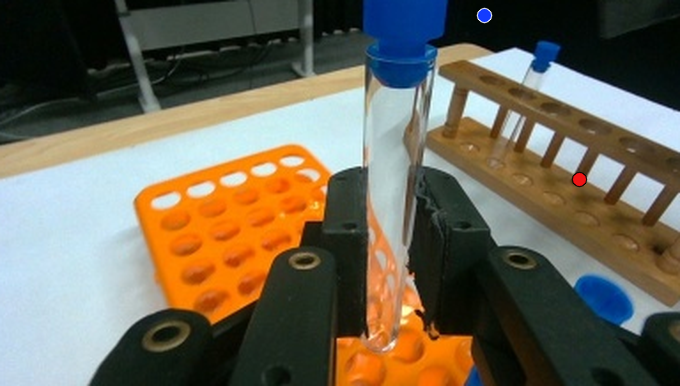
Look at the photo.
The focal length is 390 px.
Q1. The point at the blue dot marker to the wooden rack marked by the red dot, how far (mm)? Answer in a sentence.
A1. The estimated distance from the wooden rack marked by the red dot to the point at the blue dot marker is 1174 mm.

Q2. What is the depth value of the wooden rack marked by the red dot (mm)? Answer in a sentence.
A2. The camera sees the wooden rack marked by the red dot at a depth of 328 mm.

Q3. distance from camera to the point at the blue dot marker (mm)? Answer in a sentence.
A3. The image puts the point at the blue dot marker at a depth of 1295 mm.

